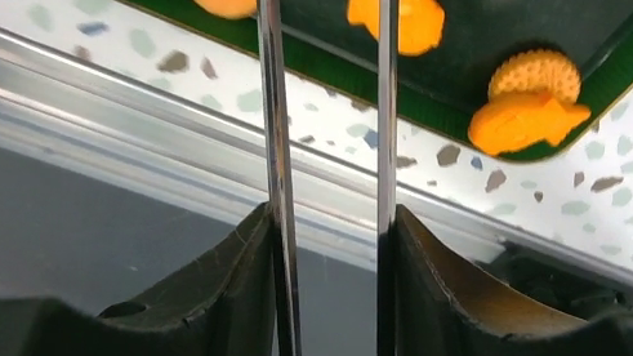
> Answer left or right: which side of the orange fish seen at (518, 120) is the hand on in the photo?
left
> moving the gripper 6.3 in forward: do the fingertips end up past the orange fish?
yes
